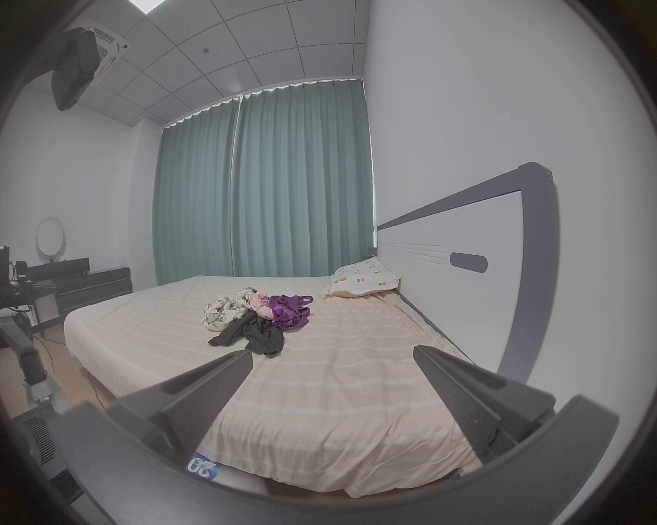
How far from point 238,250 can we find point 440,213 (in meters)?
2.125

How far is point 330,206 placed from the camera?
1.908 meters

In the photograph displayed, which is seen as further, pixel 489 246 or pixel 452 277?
pixel 452 277

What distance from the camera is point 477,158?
12.14 inches

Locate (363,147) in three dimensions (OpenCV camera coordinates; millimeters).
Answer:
(403, -1313, 1778)

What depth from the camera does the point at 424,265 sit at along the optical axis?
2.134 feet

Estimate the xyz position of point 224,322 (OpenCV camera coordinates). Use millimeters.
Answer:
(-387, 225, 590)

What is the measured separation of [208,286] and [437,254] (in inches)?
60.27

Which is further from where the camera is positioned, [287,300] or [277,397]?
[287,300]

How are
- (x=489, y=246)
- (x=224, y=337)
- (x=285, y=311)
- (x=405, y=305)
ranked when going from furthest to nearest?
(x=405, y=305), (x=285, y=311), (x=224, y=337), (x=489, y=246)

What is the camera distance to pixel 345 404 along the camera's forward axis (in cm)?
29.5

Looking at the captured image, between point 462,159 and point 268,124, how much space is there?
7.654 ft

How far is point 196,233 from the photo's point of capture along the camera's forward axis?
206.3cm

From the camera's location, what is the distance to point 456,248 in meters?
0.436

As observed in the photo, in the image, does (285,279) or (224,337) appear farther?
(285,279)

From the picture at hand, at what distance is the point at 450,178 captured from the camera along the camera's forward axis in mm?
444

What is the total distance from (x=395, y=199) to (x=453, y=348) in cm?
89.0

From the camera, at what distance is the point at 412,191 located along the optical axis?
75.6 centimetres

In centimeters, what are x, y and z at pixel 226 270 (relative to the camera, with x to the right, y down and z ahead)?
(-129.8, 9.4, 207.9)

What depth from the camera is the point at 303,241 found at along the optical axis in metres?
1.972

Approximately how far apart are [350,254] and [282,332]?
1.469 metres

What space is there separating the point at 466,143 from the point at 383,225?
101.7 cm

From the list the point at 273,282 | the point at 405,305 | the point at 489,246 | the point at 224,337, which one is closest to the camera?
the point at 489,246
